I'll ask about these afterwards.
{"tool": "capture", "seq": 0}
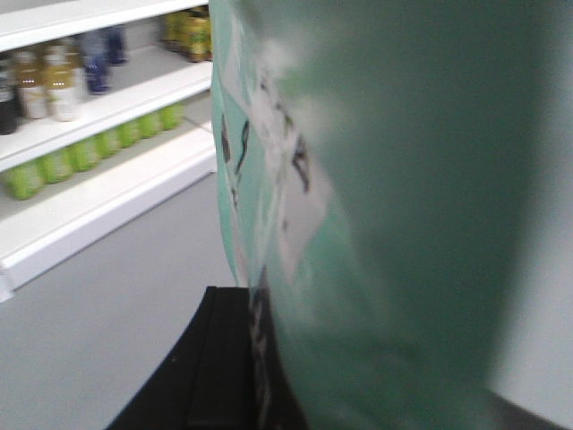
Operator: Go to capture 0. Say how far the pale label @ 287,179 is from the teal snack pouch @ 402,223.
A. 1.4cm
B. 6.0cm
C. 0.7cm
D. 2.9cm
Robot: D
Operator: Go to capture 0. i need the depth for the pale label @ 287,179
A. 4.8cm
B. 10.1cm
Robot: B
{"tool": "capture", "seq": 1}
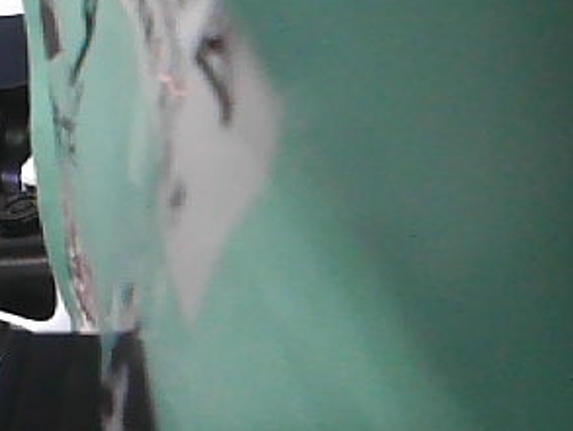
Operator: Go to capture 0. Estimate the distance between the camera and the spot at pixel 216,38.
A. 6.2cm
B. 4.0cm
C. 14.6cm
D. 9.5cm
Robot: C
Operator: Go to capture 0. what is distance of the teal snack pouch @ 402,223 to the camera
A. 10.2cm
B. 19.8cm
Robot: A
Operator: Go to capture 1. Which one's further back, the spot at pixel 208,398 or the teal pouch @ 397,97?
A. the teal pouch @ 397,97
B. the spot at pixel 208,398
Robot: A
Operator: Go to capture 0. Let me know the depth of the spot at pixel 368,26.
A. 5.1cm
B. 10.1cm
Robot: B
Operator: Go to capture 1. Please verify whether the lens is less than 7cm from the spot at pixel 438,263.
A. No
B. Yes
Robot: A
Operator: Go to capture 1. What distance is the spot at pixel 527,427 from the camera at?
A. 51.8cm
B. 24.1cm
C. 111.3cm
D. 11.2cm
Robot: D
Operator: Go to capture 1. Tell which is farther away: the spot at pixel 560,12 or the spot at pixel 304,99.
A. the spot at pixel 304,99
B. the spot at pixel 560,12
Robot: B
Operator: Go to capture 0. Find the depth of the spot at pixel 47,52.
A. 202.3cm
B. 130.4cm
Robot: B
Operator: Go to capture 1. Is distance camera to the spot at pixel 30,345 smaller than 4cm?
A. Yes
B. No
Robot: B
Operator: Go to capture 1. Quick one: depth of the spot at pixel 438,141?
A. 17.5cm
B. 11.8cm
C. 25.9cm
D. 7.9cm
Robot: B
